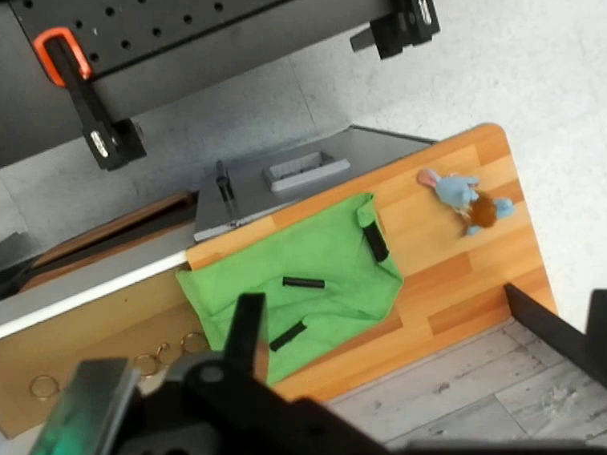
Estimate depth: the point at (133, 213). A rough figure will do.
The camera is 1.15 meters from the point at (133, 213).

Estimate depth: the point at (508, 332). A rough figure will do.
The camera is 0.69 meters from the point at (508, 332).

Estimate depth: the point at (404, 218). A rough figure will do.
The camera is 0.67 meters from the point at (404, 218).

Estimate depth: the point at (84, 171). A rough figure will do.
The camera is 1.20 meters from the point at (84, 171).

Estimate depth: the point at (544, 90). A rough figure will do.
The camera is 1.26 meters from the point at (544, 90).

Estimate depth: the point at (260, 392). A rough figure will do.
The camera is 0.11 meters from the point at (260, 392).

